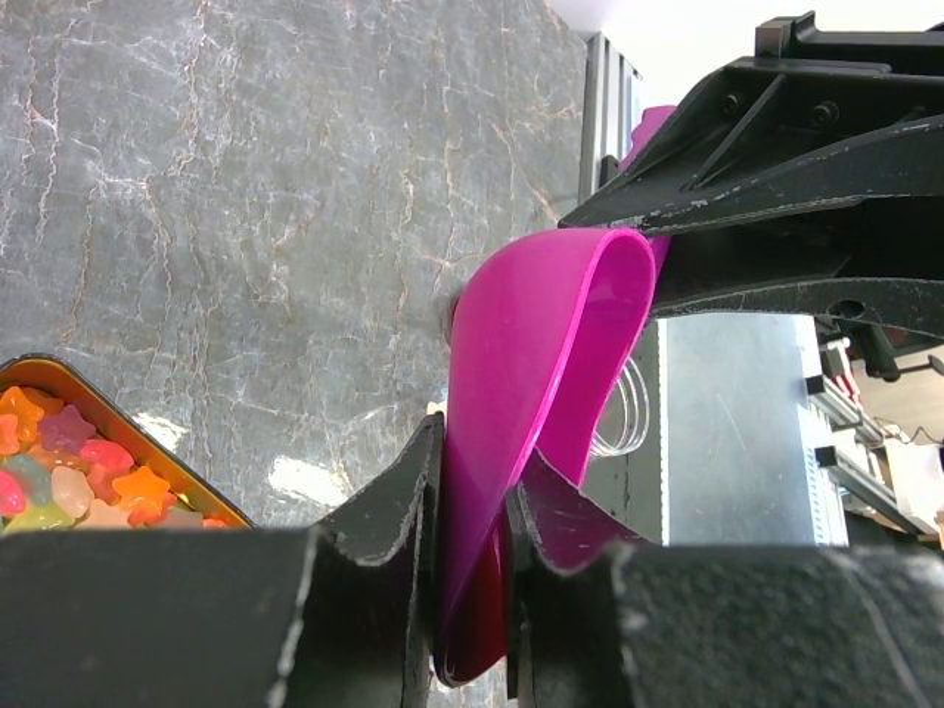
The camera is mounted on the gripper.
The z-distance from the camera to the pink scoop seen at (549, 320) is five inches.
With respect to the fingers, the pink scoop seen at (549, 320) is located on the right.
